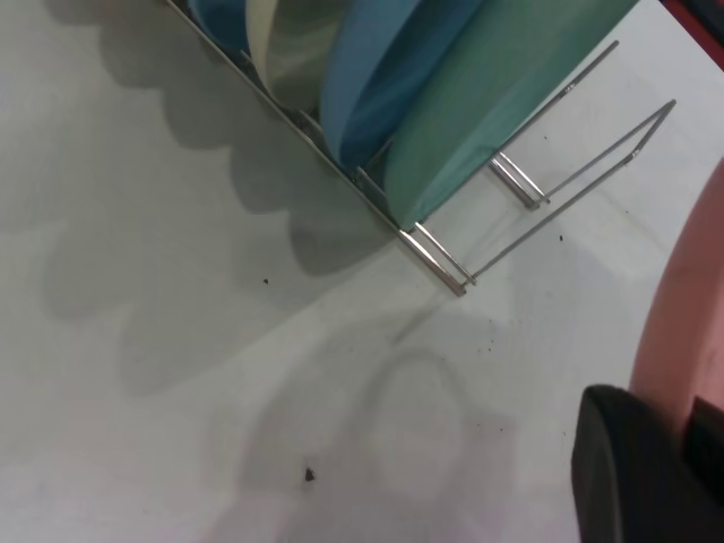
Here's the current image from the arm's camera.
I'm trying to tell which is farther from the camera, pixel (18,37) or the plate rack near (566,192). That's the plate rack near (566,192).
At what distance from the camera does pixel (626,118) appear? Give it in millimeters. 475 mm, roughly.
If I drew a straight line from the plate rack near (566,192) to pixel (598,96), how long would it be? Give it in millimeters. Close to 101 mm.
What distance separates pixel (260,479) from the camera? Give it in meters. The camera is 0.252 m from pixel (260,479).
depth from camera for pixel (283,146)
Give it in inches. Depth: 12.7 in.
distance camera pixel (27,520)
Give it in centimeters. Close to 21.3 cm.
